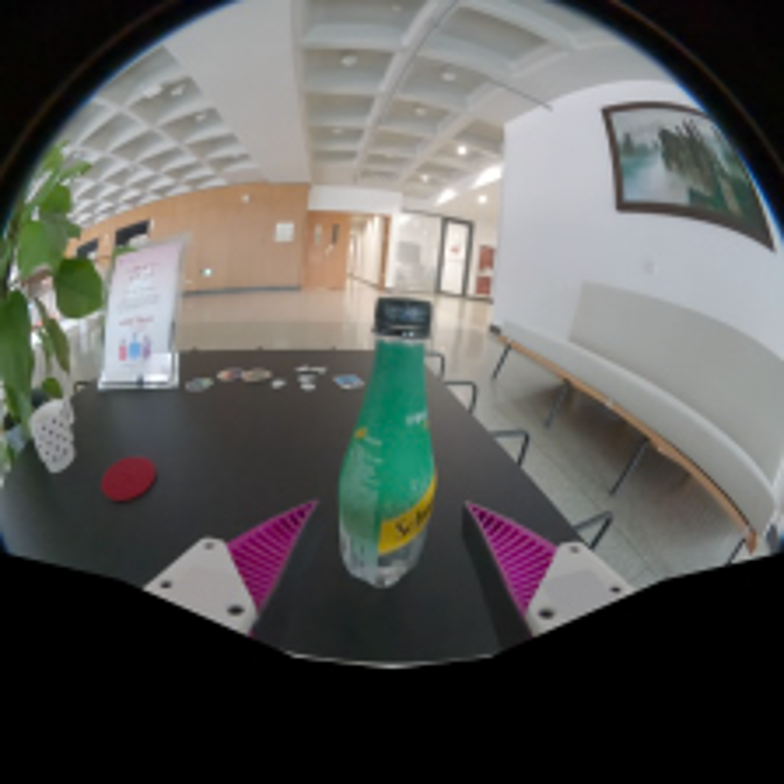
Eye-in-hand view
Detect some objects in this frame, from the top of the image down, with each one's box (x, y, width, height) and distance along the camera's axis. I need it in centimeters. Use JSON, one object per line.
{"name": "wooden door", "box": [304, 210, 46, 80], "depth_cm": 663.0}
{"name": "acrylic sign holder", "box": [98, 234, 94, 158], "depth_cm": 48.6}
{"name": "green plastic bottle", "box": [340, 298, 98, 290], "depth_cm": 17.0}

